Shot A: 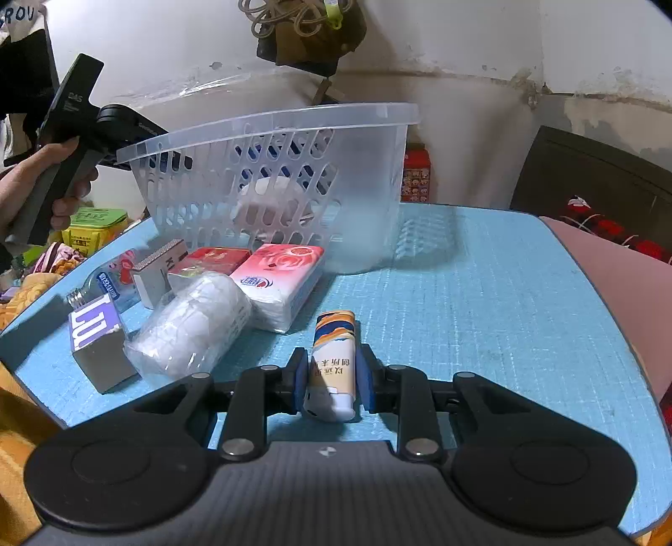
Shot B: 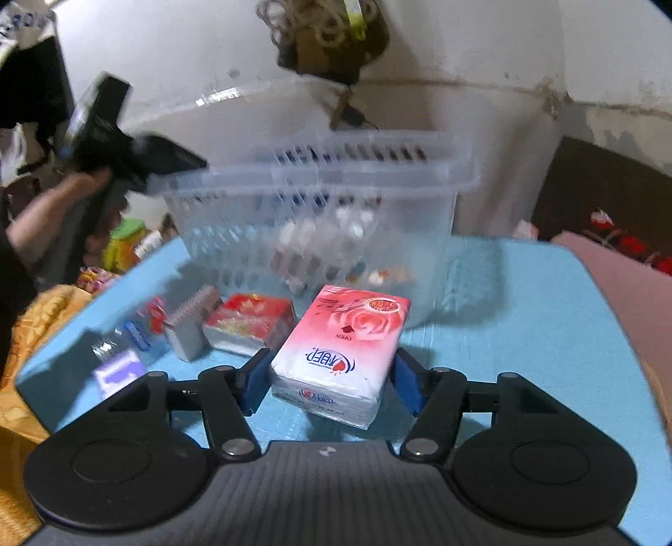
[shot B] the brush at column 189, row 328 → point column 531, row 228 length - 111.9 cm.
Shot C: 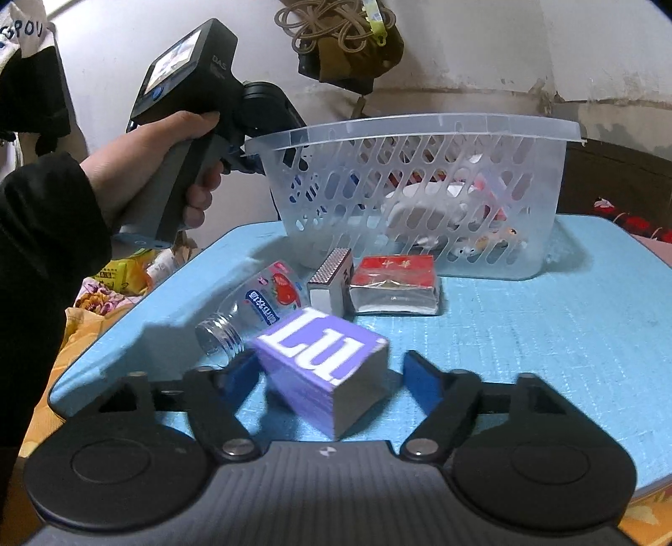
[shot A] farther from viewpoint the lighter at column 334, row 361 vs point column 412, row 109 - Point column 412, row 109.
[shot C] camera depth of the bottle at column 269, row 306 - 19.7 cm.
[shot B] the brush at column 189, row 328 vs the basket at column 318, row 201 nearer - The basket.
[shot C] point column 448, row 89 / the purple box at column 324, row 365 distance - 107.7 cm.
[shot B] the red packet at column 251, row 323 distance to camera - 21.7 cm.
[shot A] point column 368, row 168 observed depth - 18.9 cm.
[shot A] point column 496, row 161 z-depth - 99.0 cm.
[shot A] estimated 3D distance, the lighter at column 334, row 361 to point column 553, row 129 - 118.9 cm.
